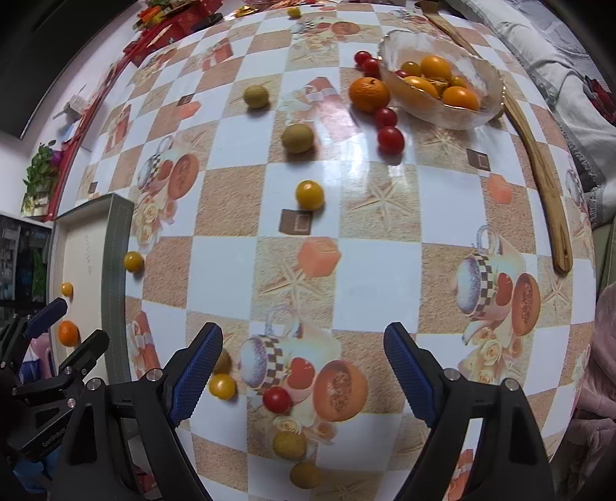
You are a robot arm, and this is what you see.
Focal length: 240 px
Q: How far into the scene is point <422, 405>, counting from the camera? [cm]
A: 6.4 cm
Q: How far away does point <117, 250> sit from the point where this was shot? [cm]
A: 20.1 cm
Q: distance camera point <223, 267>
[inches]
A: 7.4 in
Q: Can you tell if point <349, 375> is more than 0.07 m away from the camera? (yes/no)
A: yes
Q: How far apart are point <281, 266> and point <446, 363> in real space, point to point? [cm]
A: 14.9 cm
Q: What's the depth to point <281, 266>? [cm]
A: 17.9 cm
